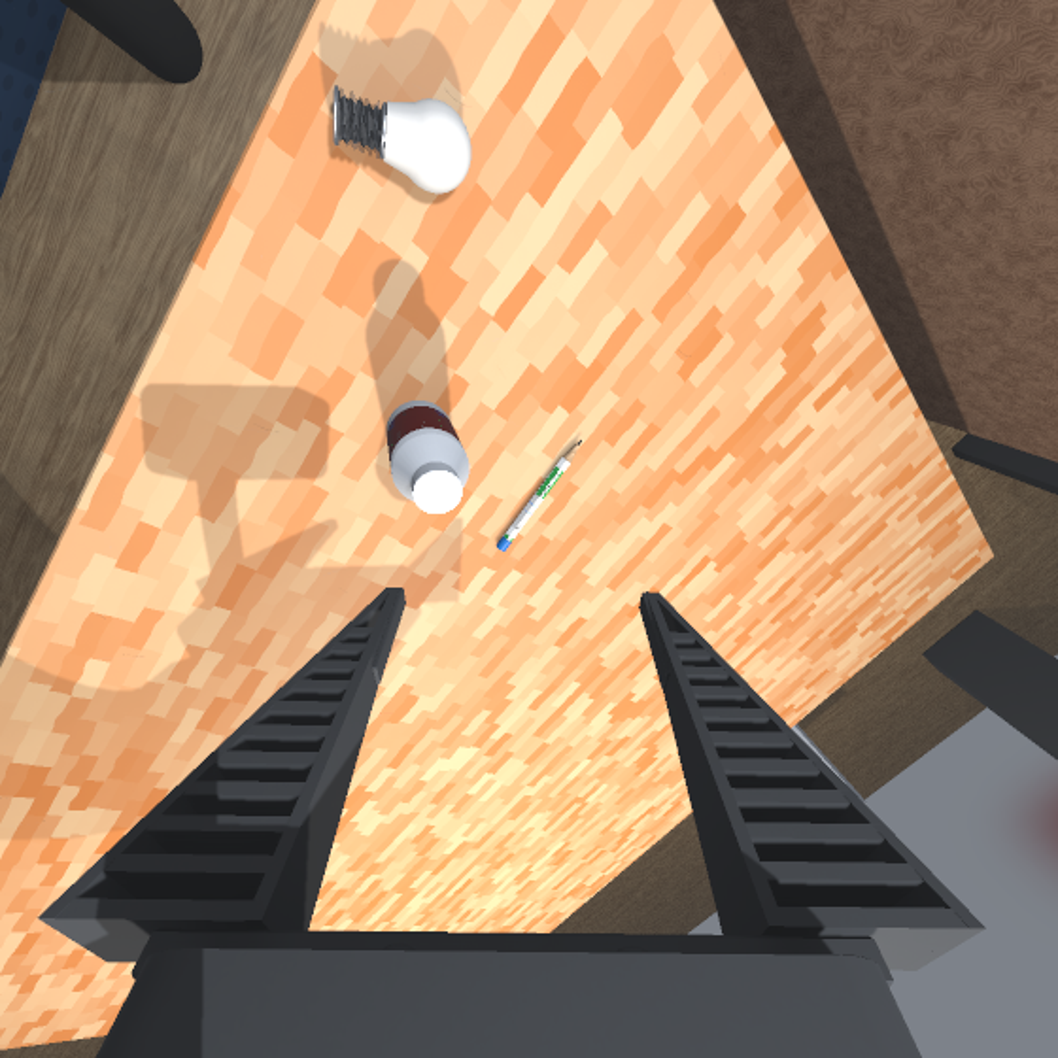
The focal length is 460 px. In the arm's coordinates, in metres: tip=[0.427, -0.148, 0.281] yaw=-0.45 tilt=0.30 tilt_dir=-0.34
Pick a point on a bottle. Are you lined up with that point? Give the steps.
Bottle: at (426, 456)
Where the gripper would land: (431, 392)
Gap right in the picture: about -0.015 m
Gap up in the picture: about -0.015 m
Picture right, in the arm's axes = (cos(yaw), sin(yaw)) = (cos(-0.45), sin(-0.45)) = (0.900, -0.435)
Picture up, in the arm's axes = (-sin(yaw), cos(yaw)) = (0.435, 0.900)
Move = gap right * picture right + gap up * picture up = -0.015 * (0.900, -0.435) + (-0.015) * (0.435, 0.900) = (-0.020, -0.007) m
New position = tip + move = (0.427, -0.148) + (-0.020, -0.007) = (0.407, -0.155) m
Length of the move = sqrt((-0.020)^2 + (-0.007)^2) = 0.021 m
Lined up (within 0.02 m)? 0.021 >= 0.02, so no
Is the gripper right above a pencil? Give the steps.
Pencil: at (537, 499)
Where the gripper would land: (431, 392)
Gap right in the picture: about 0.087 m
Gap up in the picture: about -0.100 m
Picture right, in the arm's axes = (cos(yaw), sin(yaw)) = (cos(-0.45), sin(-0.45)) = (0.900, -0.435)
Picture up, in the arm's axes = (-sin(yaw), cos(yaw)) = (0.435, 0.900)
Move = gap right * picture right + gap up * picture up = 0.087 * (0.900, -0.435) + (-0.100) * (0.435, 0.900) = (0.035, -0.128) m
New position = tip + move = (0.427, -0.148) + (0.035, -0.128) = (0.462, -0.276) m
Length of the move = sqrt(0.035^2 + (-0.128)^2) = 0.133 m
Lined up (within 0.02 m)? 0.133 >= 0.02, so no
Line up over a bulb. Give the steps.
Bulb: at (409, 138)
Where the gripper would land: (431, 392)
Gap right in the picture: about -0.004 m
Gap up in the picture: about 0.146 m
Picture right, in the arm's axes = (cos(yaw), sin(yaw)) = (cos(-0.45), sin(-0.45)) = (0.900, -0.435)
Picture up, in the arm's axes = (-sin(yaw), cos(yaw)) = (0.435, 0.900)
Move = gap right * picture right + gap up * picture up = -0.004 * (0.900, -0.435) + 0.146 * (0.435, 0.900) = (0.060, 0.133) m
New position = tip + move = (0.427, -0.148) + (0.060, 0.133) = (0.487, -0.015) m
Length of the move = sqrt(0.060^2 + 0.133^2) = 0.146 m
Lined up before moving (within 0.02 m)? 0.146 >= 0.02, so no
